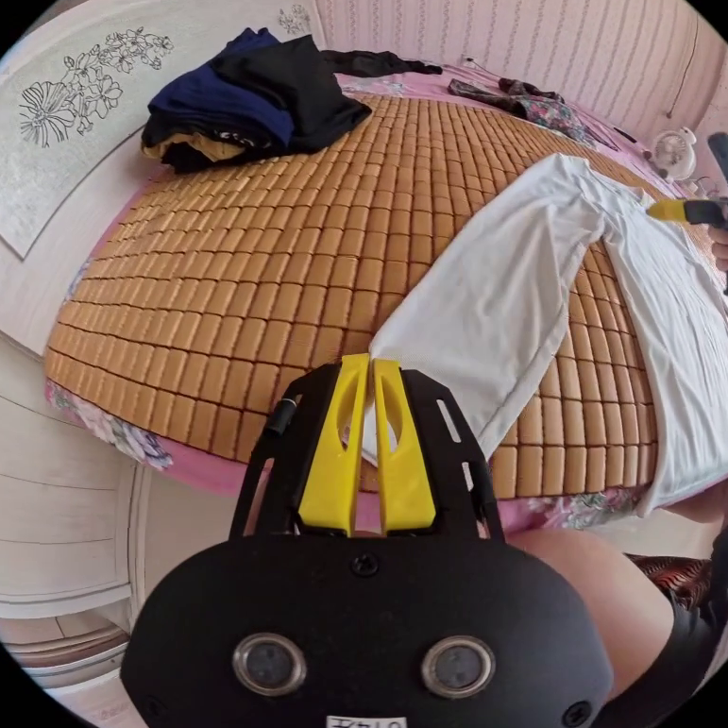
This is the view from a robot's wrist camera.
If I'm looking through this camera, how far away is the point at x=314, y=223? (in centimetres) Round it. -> 29 cm, roughly.
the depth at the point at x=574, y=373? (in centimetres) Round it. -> Roughly 21 cm from the viewpoint.
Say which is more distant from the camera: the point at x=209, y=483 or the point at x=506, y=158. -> It's the point at x=506, y=158.
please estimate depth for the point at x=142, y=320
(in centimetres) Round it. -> Around 25 cm.
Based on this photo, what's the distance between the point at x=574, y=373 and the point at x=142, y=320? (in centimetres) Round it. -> About 48 cm apart.
